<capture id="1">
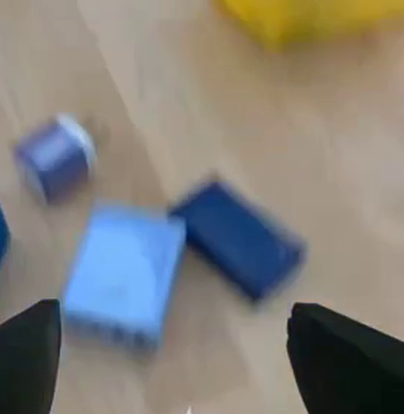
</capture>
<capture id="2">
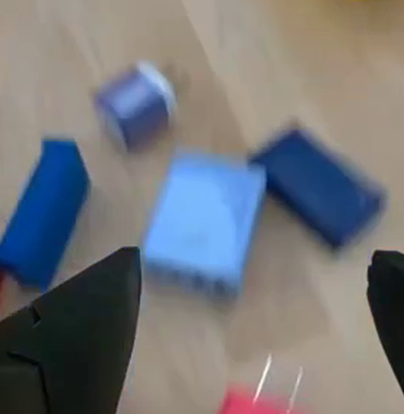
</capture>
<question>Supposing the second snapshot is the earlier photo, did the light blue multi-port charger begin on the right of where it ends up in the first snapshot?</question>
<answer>yes</answer>
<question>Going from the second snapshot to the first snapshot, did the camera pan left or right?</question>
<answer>right</answer>
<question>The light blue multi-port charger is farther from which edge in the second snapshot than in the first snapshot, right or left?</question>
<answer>left</answer>
